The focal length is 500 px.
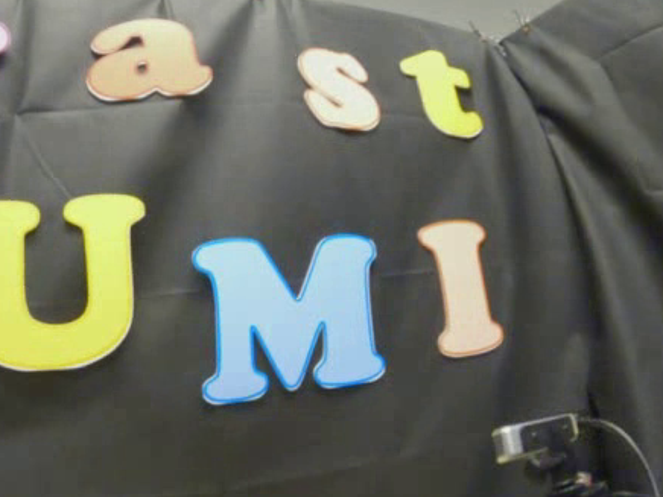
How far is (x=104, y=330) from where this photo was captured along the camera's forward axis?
2.478 ft

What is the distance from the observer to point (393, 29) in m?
1.27

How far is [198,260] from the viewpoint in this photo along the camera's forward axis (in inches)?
33.90

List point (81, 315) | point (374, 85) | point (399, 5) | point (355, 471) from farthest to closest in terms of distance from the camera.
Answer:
point (399, 5)
point (374, 85)
point (355, 471)
point (81, 315)

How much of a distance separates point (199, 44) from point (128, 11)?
199 mm

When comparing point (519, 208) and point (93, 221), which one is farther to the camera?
point (519, 208)

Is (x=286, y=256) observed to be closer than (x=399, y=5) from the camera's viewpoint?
Yes

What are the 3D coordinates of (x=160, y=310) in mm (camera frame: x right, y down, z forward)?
(-300, 125, 811)

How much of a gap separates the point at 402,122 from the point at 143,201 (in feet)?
2.19

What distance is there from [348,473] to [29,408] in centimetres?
63.7

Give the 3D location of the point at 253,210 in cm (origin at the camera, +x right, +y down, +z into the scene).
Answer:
(-15.0, -8.4, 94.1)

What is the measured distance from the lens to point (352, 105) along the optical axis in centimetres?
112.1

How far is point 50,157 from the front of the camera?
79.6 cm

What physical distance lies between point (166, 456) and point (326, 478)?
0.33 m

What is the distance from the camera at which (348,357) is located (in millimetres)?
947

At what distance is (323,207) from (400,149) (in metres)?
0.29

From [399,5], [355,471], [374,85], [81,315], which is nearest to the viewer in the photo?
[81,315]

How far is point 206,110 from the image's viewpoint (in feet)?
3.13

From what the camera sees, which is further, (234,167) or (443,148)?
(443,148)

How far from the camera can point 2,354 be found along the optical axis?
65.4cm

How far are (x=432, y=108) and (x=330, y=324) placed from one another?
0.70 m

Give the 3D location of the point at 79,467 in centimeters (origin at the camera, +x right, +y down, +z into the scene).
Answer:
(-40.6, 43.0, 66.8)

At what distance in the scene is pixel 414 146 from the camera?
116.3 centimetres
